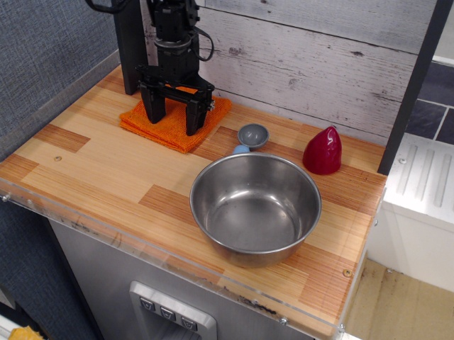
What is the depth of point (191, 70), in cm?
49.5
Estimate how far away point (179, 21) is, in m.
0.44
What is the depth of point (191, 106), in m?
0.49
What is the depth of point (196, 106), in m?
0.48
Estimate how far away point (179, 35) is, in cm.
44.7
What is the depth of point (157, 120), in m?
0.54
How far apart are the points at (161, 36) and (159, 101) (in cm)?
9.7
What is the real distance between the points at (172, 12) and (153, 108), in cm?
12.5
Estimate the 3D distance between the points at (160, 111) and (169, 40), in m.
0.11
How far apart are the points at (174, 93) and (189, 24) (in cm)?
8.8
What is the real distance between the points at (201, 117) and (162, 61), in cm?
8.4
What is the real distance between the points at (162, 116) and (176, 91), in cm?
5.2
